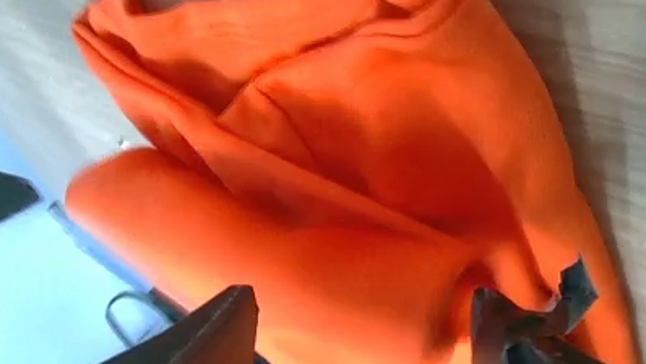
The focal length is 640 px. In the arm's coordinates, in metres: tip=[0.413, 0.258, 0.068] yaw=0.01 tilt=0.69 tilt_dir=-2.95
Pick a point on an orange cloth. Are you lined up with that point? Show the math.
Orange cloth: at (361, 161)
Where the gripper would land if lowered straight down: (458, 189)
Gap right in the picture ~ -0.030 m
Gap up in the picture ~ -0.010 m (as if seen from straight overhead; perspective puts the point's pixel above the landing spot)
Picture right, in the arm's axes = (cos(yaw), sin(yaw)) = (cos(0.01), sin(0.01)) = (1.000, 0.010)
Picture up, in the arm's axes = (-sin(yaw), cos(yaw)) = (-0.010, 1.000)
Move = gap right * picture right + gap up * picture up = -0.030 * (1.000, 0.010) + (-0.010) * (-0.010, 1.000) = (-0.030, -0.010) m
New position = tip + move = (0.413, 0.258) + (-0.030, -0.010) = (0.383, 0.248) m
Distance to move = sqrt((-0.030)**2 + (-0.010)**2) = 0.032 m
Lined up (within 0.02 m)? 0.032 >= 0.02, so no
